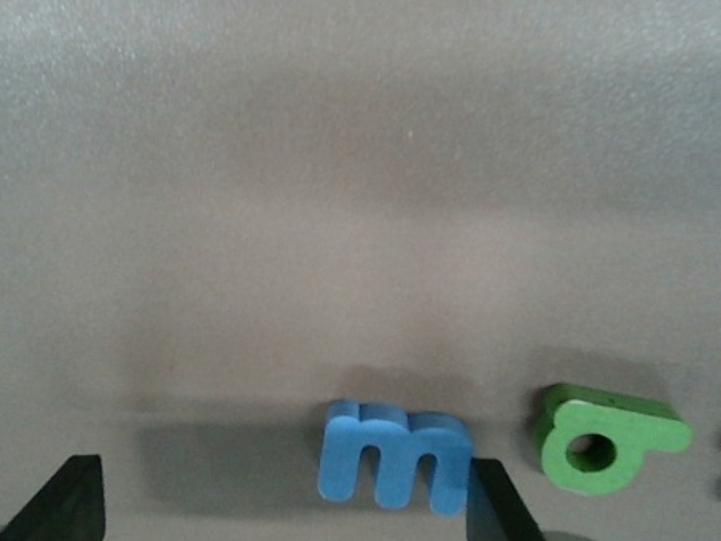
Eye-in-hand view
The z-distance from the camera to the point at [226, 519] is 16.3 centimetres.
Measured point to point, the point at [226, 519] and the point at [553, 513] are 8.5 centimetres apart.
The image puts the point at [475, 96] at a depth of 13.2 centimetres.
From the lens, the point at [266, 535] is about 16.5 centimetres away.
The distance of the point at [159, 56] from the point at [266, 535] is about 12.4 centimetres.
Measured in 3D, the distance from the point at [362, 108] to the point at [475, 96] is 2.4 centimetres.
